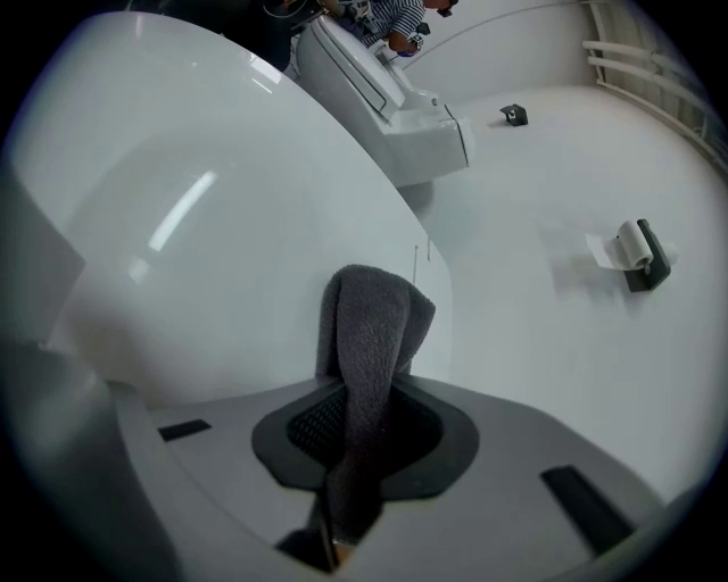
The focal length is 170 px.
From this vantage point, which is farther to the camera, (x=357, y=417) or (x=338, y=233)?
(x=338, y=233)

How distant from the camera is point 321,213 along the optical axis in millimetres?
111

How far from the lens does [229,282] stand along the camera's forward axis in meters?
0.067

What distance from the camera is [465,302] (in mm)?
454

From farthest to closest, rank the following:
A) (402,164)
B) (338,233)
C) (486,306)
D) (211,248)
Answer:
(402,164), (486,306), (338,233), (211,248)

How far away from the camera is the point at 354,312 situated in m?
0.100

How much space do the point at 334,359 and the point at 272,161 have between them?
130 mm

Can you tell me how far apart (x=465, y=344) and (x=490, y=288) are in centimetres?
17.6

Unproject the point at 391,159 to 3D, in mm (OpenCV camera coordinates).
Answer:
(84, -448, 507)

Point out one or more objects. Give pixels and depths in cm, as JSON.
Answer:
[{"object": "cloth", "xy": [371, 342], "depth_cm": 9.4}, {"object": "glossy lid", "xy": [216, 227], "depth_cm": 6.3}]

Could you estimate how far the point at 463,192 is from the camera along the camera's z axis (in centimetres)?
64.1

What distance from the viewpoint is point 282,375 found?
8.1 centimetres

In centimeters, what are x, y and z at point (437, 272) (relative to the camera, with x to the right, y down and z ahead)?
(12.0, -3.0, 28.2)

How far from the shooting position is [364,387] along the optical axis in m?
0.085

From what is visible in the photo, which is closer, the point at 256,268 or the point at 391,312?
the point at 256,268

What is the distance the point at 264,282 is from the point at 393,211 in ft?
0.520

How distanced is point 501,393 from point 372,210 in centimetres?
45.9

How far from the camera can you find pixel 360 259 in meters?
0.137
